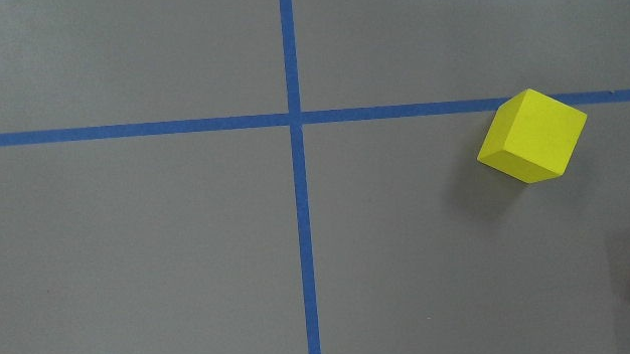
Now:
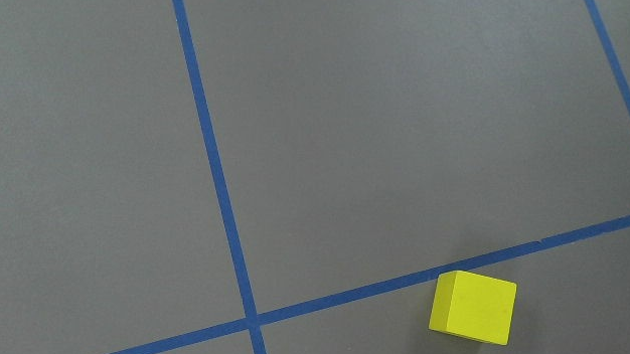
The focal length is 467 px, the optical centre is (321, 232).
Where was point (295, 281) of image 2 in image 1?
[347, 84]
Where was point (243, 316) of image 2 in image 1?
[285, 111]
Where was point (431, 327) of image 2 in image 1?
[480, 157]
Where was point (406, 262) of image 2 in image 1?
[467, 87]
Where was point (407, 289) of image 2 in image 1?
[462, 114]
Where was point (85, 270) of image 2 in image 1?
[126, 30]
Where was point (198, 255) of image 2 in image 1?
[248, 38]
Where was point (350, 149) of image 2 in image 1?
out of view
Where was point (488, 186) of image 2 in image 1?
[572, 22]
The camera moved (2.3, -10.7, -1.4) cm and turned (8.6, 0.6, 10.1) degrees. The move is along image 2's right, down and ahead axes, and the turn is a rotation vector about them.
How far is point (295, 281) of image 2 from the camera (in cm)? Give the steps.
In image 1: (347, 84)
Lens distortion: small
Corrected for the turn = (347, 84) rotated by (-8.6, -0.6, -10.1) degrees = (322, 156)
Parallax in y = 156 - 281 = -125 px
Pixels from centre = 156 - 232 = -76 px
Depth = (focal length * move down - pixels from centre * move ahead) / parallax = (467 * (-10.7) - (-76) * (-1.4)) / (-125) = (-4996.9 - 106.4) / (-125) = -5103.3 / (-125) = 40.8 cm
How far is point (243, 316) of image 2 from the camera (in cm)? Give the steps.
In image 1: (285, 111)
Lens distortion: small
Corrected for the turn = (285, 111) rotated by (-8.6, -0.6, -10.1) degrees = (267, 191)
Parallax in y = 191 - 316 = -125 px
Pixels from centre = 191 - 232 = -41 px
Depth = (focal length * move down - pixels from centre * move ahead) / parallax = (467 * (-10.7) - (-41) * (-1.4)) / (-125) = (-4996.9 - 57.4) / (-125) = -5054.3 / (-125) = 40.4 cm
